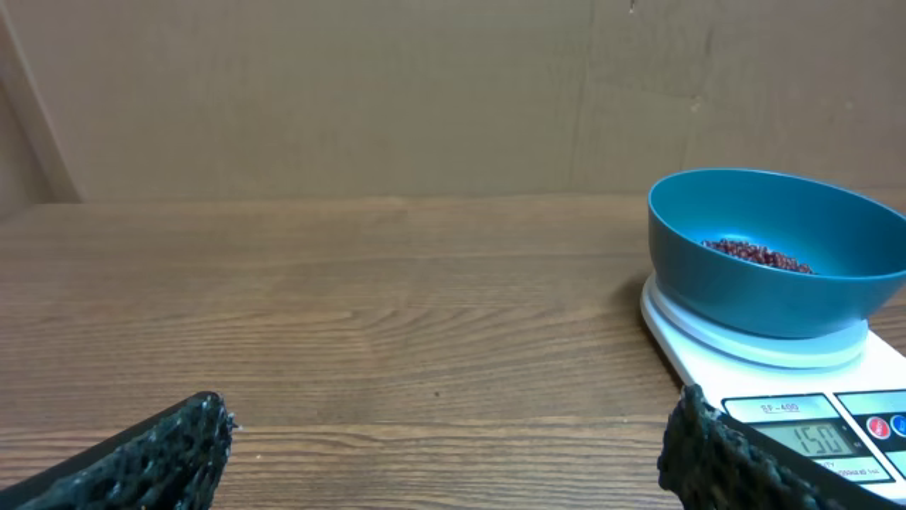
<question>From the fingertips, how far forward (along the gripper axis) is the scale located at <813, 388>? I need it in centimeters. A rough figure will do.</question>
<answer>Looks like 15 cm.</answer>
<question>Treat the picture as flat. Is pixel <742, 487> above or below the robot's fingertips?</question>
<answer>Pixel <742, 487> appears below the robot's fingertips in the picture.</answer>
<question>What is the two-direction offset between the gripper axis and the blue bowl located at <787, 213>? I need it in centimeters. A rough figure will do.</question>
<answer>You'd move 28 cm right and 6 cm down.</answer>
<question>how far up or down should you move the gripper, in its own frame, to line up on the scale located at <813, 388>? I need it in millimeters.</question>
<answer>The gripper should go 131 mm down.</answer>
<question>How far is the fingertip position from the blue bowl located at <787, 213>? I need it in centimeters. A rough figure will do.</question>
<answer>41 cm, roughly.</answer>
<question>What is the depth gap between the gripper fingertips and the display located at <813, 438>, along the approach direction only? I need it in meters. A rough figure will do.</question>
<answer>0.12 m or so.</answer>
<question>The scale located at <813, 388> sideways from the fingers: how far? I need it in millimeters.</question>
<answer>About 229 mm right, I think.</answer>
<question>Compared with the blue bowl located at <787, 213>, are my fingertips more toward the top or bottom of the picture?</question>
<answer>The fingertips are closer to the bottom edge than the blue bowl located at <787, 213>.</answer>
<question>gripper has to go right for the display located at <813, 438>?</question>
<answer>Yes.</answer>
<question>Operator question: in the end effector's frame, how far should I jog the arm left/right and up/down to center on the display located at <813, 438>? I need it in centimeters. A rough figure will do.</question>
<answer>Move 21 cm right and 14 cm down.</answer>
